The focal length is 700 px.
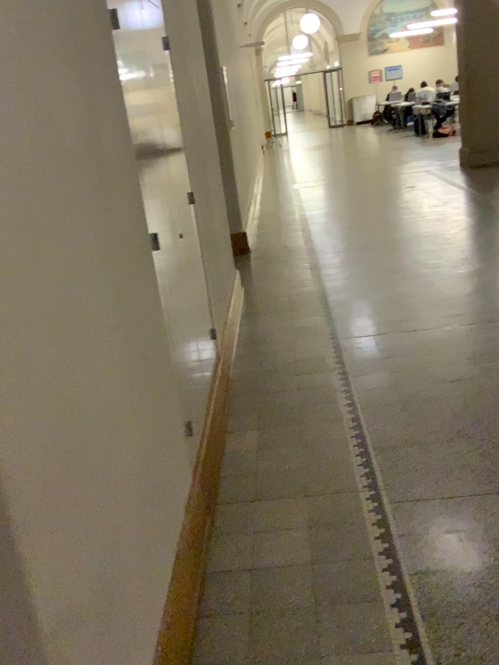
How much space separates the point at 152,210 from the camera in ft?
8.24

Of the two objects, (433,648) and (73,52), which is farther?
(433,648)

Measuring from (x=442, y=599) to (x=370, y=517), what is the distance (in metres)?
0.48

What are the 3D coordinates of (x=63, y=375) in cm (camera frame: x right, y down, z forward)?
(-36, 8, 137)

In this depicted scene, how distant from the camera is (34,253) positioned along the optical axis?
125 centimetres

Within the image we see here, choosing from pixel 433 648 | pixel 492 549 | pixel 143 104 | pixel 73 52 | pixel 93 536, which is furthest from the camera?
pixel 143 104

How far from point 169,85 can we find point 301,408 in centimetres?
164

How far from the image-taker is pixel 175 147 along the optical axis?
2.73m

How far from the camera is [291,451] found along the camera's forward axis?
3.08 metres

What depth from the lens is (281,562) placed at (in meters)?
2.37

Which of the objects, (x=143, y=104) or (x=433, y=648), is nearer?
(x=433, y=648)

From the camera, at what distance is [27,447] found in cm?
115

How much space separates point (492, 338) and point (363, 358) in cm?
75

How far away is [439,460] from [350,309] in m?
2.02

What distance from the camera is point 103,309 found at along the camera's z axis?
1703 millimetres

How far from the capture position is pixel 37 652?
1.15 meters

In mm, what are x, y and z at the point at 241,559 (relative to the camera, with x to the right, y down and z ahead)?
(-26, 765, 2404)

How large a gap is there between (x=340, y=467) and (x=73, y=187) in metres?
1.79

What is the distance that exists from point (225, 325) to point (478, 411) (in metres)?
1.37

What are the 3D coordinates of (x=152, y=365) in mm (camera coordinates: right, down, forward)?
(-301, 101, 2181)

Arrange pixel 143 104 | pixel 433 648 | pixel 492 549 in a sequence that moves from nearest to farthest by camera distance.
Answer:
pixel 433 648 → pixel 492 549 → pixel 143 104

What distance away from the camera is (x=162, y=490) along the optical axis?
210 cm
